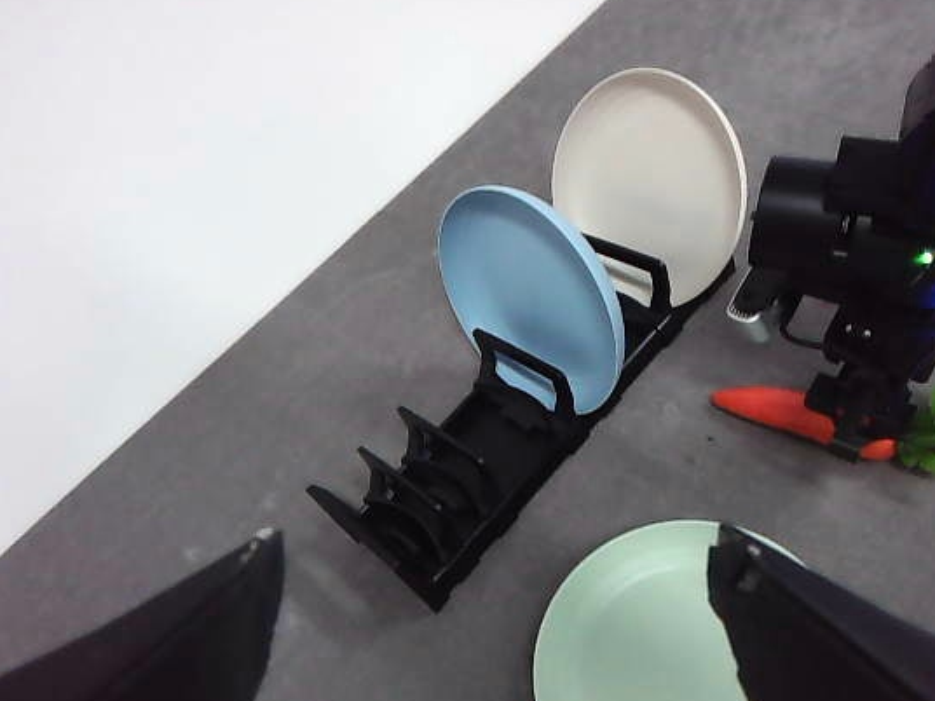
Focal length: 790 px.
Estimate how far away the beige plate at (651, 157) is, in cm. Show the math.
Physical span ≈ 15.0 cm
Edges: (607, 240), (715, 103)
Span in the image = √((715 − 607)² + (240 − 103)²) = 174 px
Distance = focal length × physical span / span in the image = 790 × 15.0 / 174 = 68.1 cm
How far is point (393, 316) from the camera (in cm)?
85.2
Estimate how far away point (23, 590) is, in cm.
77.8
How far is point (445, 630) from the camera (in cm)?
60.5
